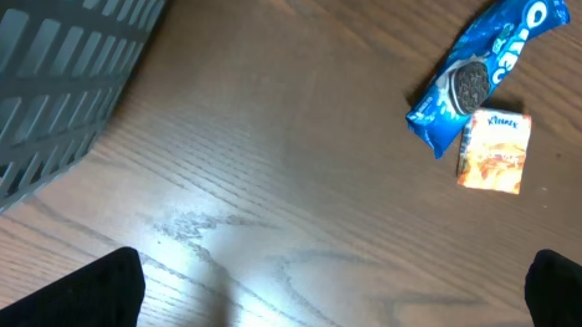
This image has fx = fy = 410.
The end effector reaches the packet at (530, 11) with its fingertips after moving 16.7 cm to the right, 1.2 cm up and 27.7 cm forward.
